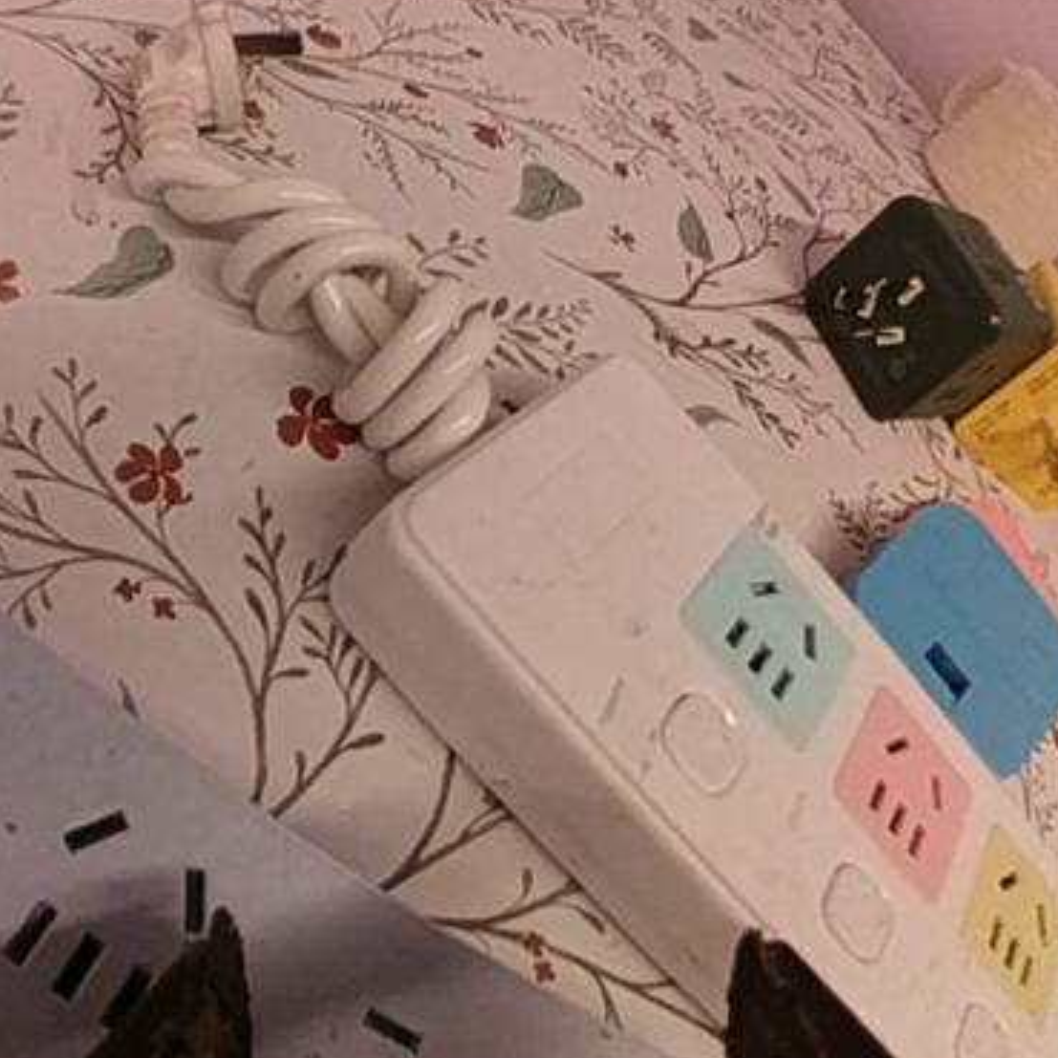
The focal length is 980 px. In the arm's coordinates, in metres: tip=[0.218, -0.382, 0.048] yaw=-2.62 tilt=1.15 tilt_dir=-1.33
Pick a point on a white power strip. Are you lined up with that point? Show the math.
White power strip: pixel (586, 594)
Spot straight below the gripper: (406, 1003)
Error right in the image ≈ 0.027 m
Error up in the image ≈ 0.063 m
Image right, in the arm's axes = (cos(yaw), sin(yaw)) = (cos(-2.62), sin(-2.62)) = (-0.867, -0.498)
Image up, in the arm's axes = (-sin(yaw), cos(yaw)) = (0.498, -0.867)
Move = error right × image right + error up × image up = 0.027 × (-0.867, -0.498) + 0.063 × (0.498, -0.867) = (0.008, -0.068) m
Target = tip + move = (0.218, -0.382) + (0.008, -0.068) = (0.226, -0.450) m
Length of the move = √(0.008² + (-0.068)²) = 0.068 m
Lined up (within 0.02 m)? 0.068 ≥ 0.02, so no
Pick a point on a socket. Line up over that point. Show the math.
Socket: pixel (904, 792)
Spot straight below the gripper: (406, 1003)
Error right in the image ≈ 0.099 m
Error up in the image ≈ 0.039 m
Image right, in the arm's axes = (cos(yaw), sin(yaw)) = (cos(-2.62), sin(-2.62)) = (-0.867, -0.498)
Image up, in the arm's axes = (-sin(yaw), cos(yaw)) = (0.498, -0.867)
Move = error right × image right + error up × image up = 0.099 × (-0.867, -0.498) + 0.039 × (0.498, -0.867) = (-0.066, -0.083) m
Target = tip + move = (0.218, -0.382) + (-0.066, -0.083) = (0.152, -0.465) m
Length of the move = √((-0.066)² + (-0.083)²) = 0.106 m
Already lined up (within 0.02 m)? 0.106 ≥ 0.02, so no
